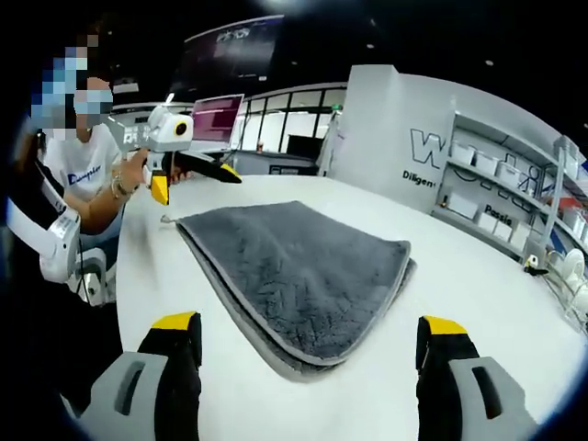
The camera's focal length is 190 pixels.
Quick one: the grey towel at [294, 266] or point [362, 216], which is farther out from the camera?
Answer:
point [362, 216]
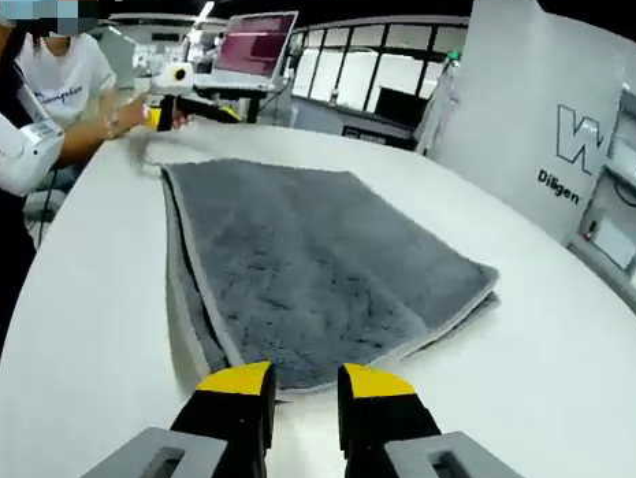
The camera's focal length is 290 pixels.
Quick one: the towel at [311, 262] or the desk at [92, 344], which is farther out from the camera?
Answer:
towel
